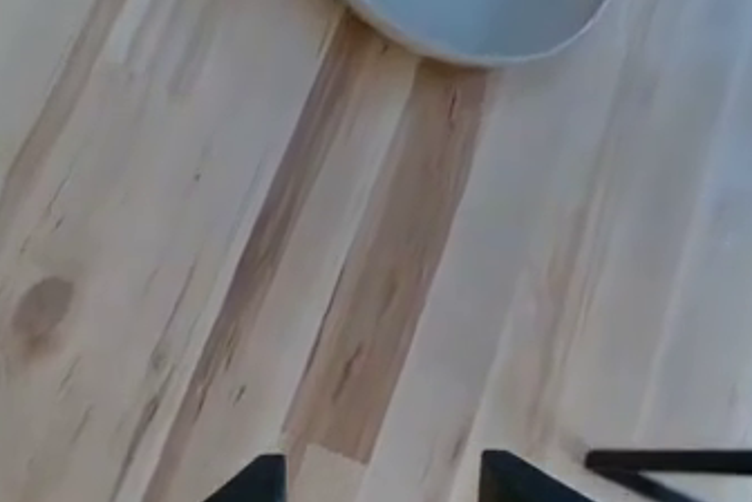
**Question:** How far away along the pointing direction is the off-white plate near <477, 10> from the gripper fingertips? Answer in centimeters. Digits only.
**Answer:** 30.8

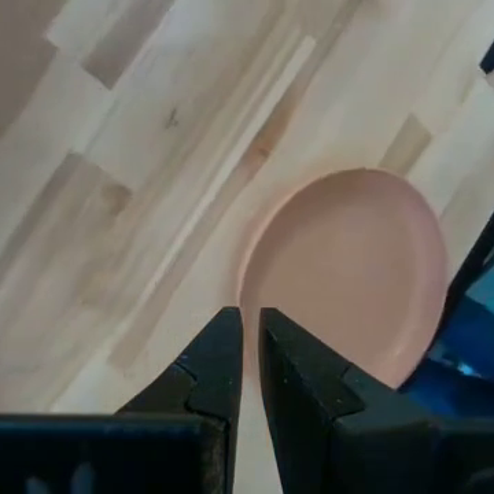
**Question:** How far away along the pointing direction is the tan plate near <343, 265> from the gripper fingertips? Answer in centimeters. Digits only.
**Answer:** 21.7

